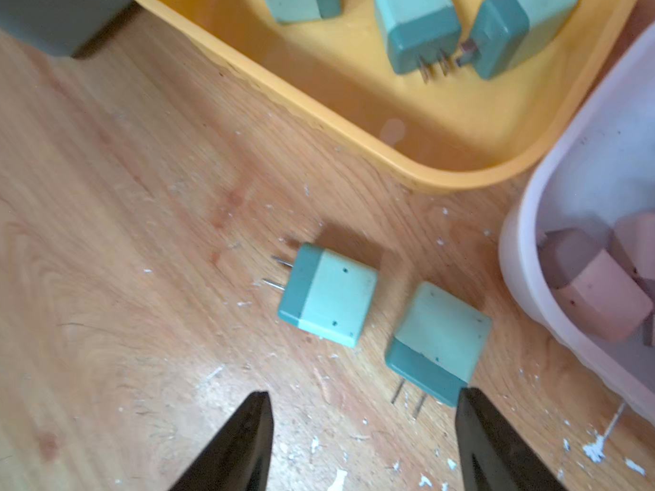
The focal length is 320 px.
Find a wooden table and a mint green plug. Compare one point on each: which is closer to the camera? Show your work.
Wooden table: at (65, 194), depth ~ 21.7 cm
Mint green plug: at (328, 295), depth ~ 16.7 cm
Comparison: 16.7 < 21.7
Closer: mint green plug
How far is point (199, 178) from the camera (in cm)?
21.1
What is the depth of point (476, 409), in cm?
8.5
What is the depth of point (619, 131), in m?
0.190
